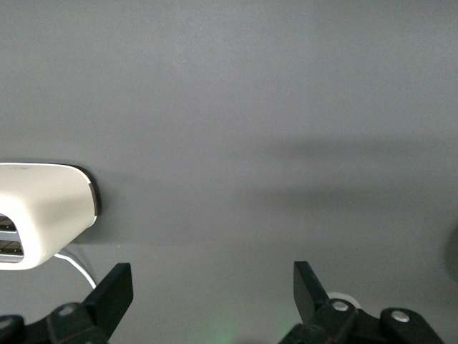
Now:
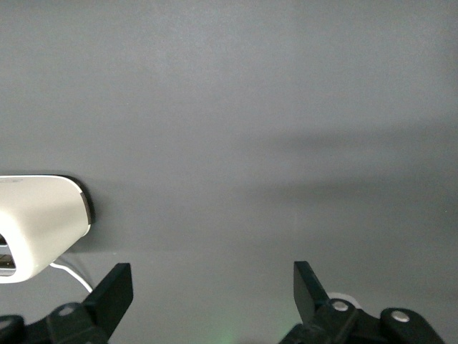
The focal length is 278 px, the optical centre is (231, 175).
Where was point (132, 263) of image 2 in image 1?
[135, 259]
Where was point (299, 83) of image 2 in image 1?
[315, 85]
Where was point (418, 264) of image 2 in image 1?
[420, 270]
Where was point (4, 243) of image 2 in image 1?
[14, 229]
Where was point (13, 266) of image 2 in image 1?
[21, 254]
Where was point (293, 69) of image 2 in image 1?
[310, 70]
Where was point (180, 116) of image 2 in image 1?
[194, 112]
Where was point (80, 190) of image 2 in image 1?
[89, 181]
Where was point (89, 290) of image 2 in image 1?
[91, 283]
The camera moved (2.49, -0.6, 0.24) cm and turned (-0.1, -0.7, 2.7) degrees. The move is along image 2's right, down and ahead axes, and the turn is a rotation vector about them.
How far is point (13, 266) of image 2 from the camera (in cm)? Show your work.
In image 1: (21, 254)
Lens distortion: small
Without the rotation = (21, 254) rotated by (0.1, 0.7, -2.7) degrees = (30, 262)
Parallax in x = 30 − 13 = 17 px
Pixels from centre = 30 − 231 = -201 px
Depth = (focal length × move right − pixels from centre × move ahead) ÷ parallax = (278 × 2.49 − (-201) × 0.24) ÷ 17 = (692.22 − (-48.24)) ÷ 17 = 740.46 ÷ 17 = 43.6 cm
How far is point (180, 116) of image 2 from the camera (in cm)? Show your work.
In image 1: (194, 112)
Lens distortion: small
Without the rotation = (194, 112) rotated by (0.1, 0.7, -2.7) degrees = (195, 113)
Parallax in x = 195 − 180 = 15 px
Pixels from centre = 195 − 231 = -36 px
Depth = (focal length × move right − pixels from centre × move ahead) ÷ parallax = (278 × 2.49 − (-36) × 0.24) ÷ 15 = (692.22 − (-8.64)) ÷ 15 = 700.86 ÷ 15 = 46.7 cm
